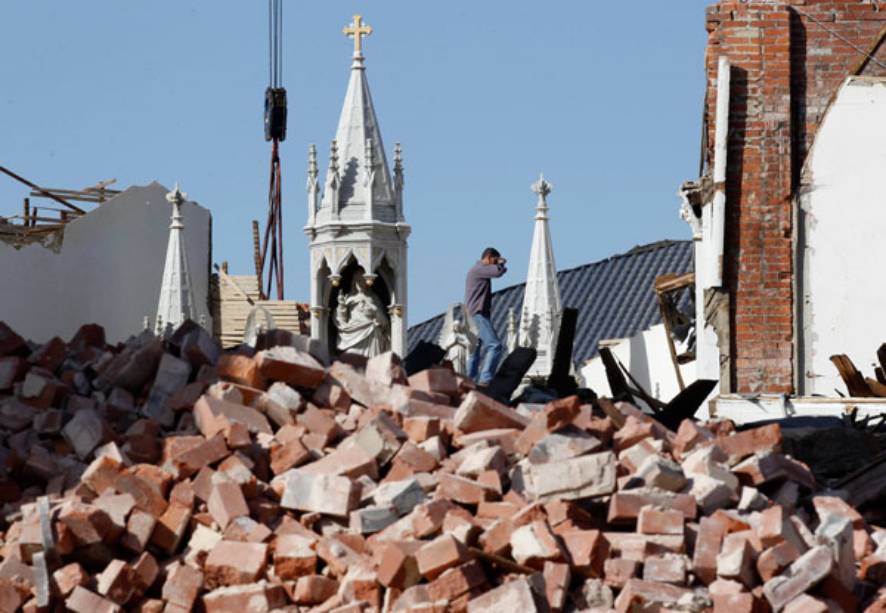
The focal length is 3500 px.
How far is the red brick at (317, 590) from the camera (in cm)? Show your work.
Edge pixels: (292, 590), (336, 590)
Real size ~ 19.7 cm
Size in the image = 336 - 292 = 44 px
Depth = focal length * real size / size in the image = 3500 * 19.7 / 44 = 1567.0 cm
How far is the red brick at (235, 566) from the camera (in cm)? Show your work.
Edge pixels: (204, 563), (266, 563)
Real size ~ 28.6 cm
Size in the image = 266 - 204 = 62 px
Depth = focal length * real size / size in the image = 3500 * 28.6 / 62 = 1614.5 cm
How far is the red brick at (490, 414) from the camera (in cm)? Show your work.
Edge pixels: (465, 396), (525, 427)
Real size ~ 34.1 cm
Size in the image = sqrt((525 - 465)**2 + (427 - 396)**2) = 68 px
Depth = focal length * real size / size in the image = 3500 * 34.1 / 68 = 1755.1 cm
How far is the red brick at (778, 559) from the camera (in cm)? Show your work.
Edge pixels: (757, 572), (796, 546)
Real size ~ 20.3 cm
Size in the image = sqrt((796 - 757)**2 + (572 - 546)**2) = 47 px
Depth = focal length * real size / size in the image = 3500 * 20.3 / 47 = 1511.7 cm
